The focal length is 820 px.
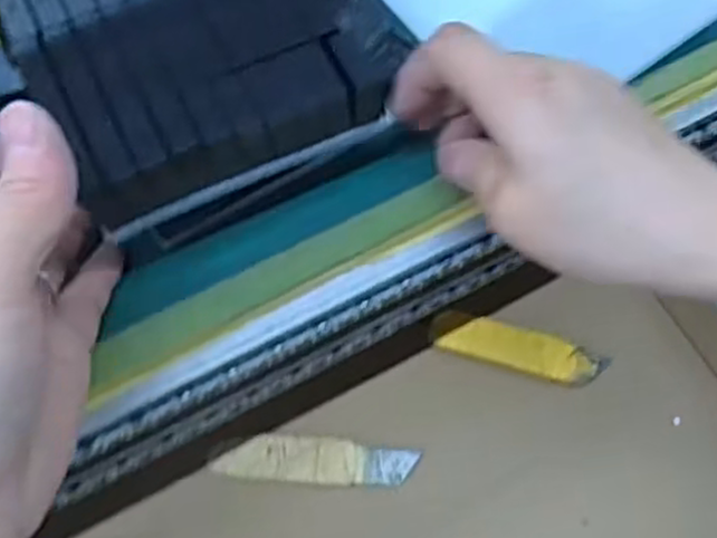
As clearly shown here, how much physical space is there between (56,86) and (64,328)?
8.5cm

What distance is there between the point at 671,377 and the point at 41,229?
29.8cm

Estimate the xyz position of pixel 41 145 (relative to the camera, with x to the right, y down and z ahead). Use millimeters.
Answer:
(-88, -35, 254)

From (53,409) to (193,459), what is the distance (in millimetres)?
155

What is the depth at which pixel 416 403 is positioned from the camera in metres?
0.417

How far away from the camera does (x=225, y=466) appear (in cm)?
40.8

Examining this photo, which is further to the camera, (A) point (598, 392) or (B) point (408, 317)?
(A) point (598, 392)

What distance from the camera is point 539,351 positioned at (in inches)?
16.39

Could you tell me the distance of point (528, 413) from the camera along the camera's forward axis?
414 mm

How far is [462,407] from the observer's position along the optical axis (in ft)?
1.365

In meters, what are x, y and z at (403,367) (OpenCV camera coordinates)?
(0.025, 0.051, 0.424)

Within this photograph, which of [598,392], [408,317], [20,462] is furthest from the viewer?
[598,392]

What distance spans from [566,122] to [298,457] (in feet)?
0.749

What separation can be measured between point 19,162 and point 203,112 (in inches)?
2.56

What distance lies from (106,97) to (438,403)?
0.699 ft

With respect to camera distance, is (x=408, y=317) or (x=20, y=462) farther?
(x=408, y=317)

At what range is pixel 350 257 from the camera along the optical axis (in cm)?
33.3

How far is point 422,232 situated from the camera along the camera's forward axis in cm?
33.3

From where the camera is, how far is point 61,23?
321mm

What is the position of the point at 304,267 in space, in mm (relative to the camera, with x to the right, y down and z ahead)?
(-20, 0, 334)

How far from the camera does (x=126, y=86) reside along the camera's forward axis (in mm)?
304

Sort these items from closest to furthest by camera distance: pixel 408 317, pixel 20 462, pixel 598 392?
pixel 20 462
pixel 408 317
pixel 598 392
